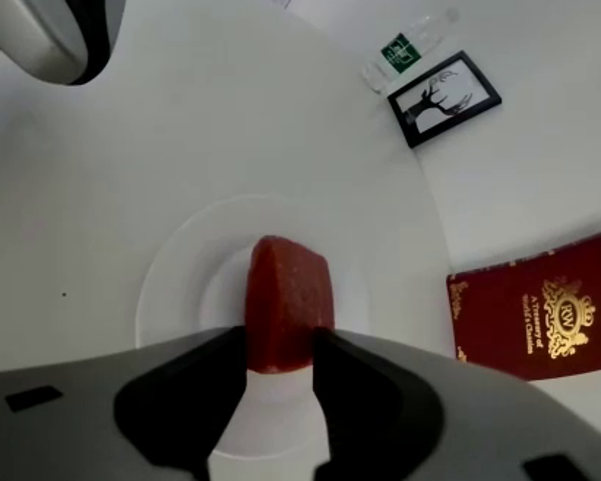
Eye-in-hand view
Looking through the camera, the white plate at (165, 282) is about 9.6 cm away.
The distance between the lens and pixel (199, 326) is 11.2 cm.
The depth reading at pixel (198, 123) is 13.0 cm.
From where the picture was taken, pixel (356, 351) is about 7.8 cm away.
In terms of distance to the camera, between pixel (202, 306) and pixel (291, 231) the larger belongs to pixel (291, 231).
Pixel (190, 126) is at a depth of 12.6 cm.
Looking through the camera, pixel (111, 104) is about 9.4 cm away.
